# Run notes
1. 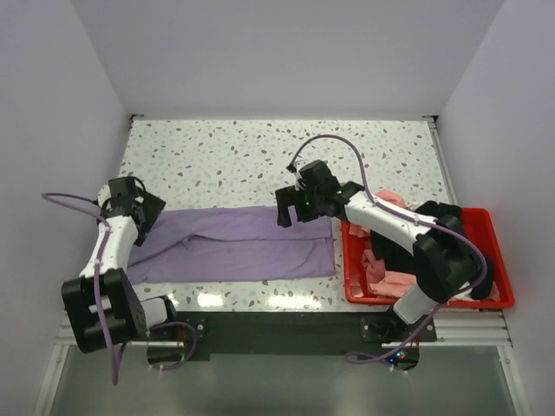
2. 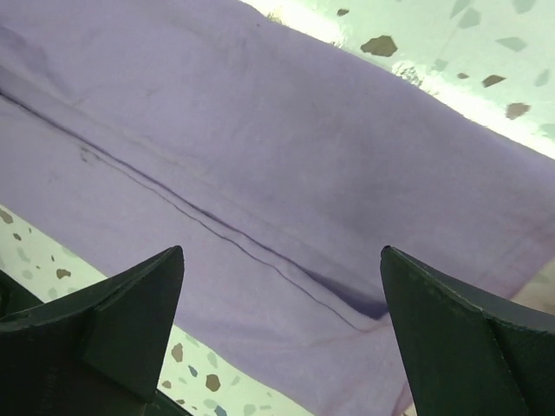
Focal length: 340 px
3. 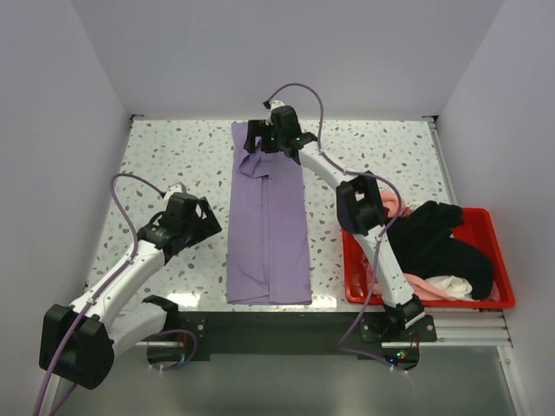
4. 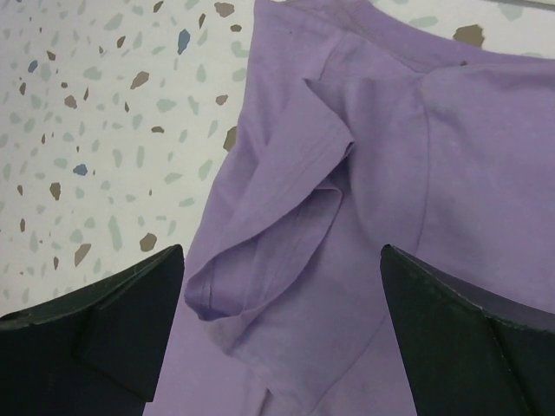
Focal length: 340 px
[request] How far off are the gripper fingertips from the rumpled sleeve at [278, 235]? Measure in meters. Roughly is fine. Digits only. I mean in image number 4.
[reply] 0.08
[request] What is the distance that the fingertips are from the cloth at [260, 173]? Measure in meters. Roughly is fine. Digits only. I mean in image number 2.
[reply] 0.10
